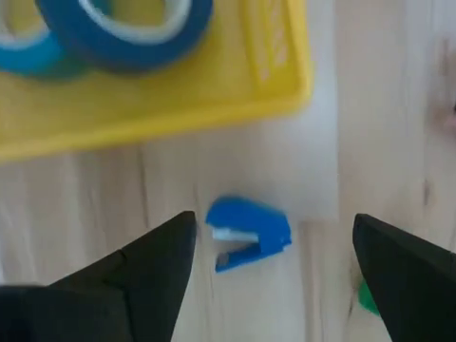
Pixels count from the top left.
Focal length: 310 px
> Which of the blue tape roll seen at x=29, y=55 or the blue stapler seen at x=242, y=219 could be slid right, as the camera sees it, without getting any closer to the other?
The blue stapler
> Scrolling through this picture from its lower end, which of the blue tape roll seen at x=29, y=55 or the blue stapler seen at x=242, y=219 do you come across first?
The blue stapler
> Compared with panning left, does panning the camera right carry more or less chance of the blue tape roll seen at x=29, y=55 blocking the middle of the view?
Less
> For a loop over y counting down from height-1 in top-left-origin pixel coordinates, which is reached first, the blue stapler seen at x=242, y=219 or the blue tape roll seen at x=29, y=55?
The blue stapler
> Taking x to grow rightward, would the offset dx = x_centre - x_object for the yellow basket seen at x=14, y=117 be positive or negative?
Positive
